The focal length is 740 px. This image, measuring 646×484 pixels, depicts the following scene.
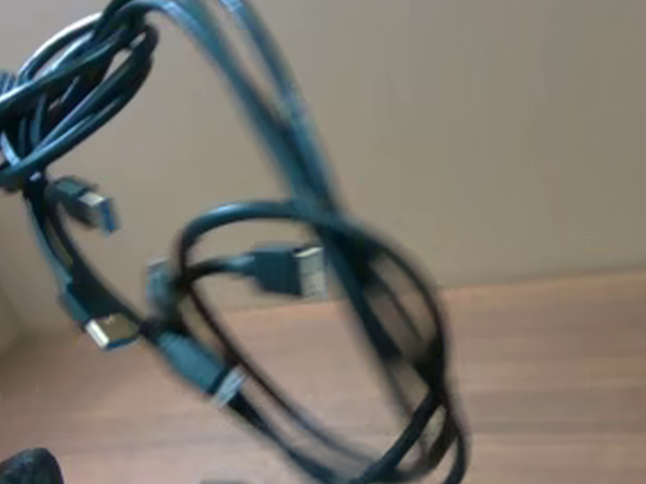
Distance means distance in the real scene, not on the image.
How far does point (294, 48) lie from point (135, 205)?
328 millimetres

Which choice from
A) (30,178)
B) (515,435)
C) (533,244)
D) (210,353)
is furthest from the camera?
(533,244)

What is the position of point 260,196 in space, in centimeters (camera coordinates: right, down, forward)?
(-6.8, -5.3, 86.9)

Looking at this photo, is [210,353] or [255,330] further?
[255,330]

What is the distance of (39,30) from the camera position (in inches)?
34.97

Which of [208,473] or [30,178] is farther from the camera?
[208,473]

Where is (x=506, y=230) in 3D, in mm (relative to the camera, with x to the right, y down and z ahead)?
(192, -12, 751)

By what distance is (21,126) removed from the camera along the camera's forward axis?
0.30 meters

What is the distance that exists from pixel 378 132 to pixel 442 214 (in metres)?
0.11

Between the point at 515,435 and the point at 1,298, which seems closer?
the point at 515,435

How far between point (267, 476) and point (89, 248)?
51.3 centimetres

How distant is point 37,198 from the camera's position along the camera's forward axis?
0.29m

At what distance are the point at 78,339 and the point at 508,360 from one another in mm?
665

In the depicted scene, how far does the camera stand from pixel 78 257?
28.3 centimetres

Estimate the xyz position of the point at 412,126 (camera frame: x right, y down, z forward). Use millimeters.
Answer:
(93, -117, 738)

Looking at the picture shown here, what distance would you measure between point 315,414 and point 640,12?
0.46 m

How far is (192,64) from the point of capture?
819mm

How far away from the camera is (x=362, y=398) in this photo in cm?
68.9

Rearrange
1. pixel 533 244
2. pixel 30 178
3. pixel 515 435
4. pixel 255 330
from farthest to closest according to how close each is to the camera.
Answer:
pixel 255 330 > pixel 533 244 > pixel 515 435 > pixel 30 178

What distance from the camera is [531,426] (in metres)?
0.57

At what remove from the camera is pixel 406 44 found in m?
0.70

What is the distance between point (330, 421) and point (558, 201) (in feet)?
1.00

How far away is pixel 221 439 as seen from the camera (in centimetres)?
72.2
